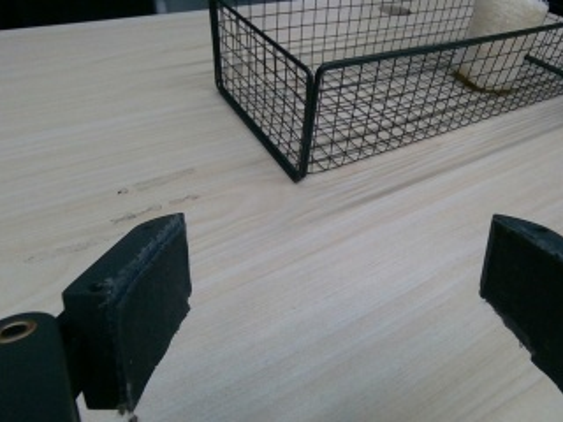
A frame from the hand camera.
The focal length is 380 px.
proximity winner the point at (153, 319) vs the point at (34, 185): the point at (153, 319)
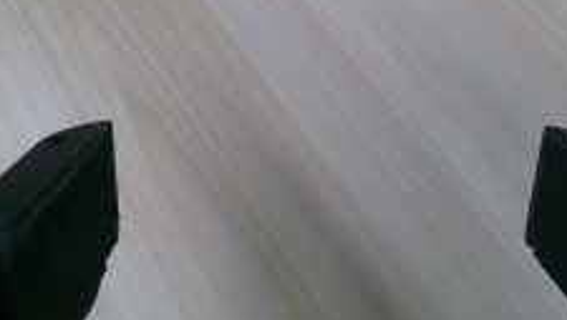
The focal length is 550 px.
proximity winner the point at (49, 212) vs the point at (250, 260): the point at (49, 212)
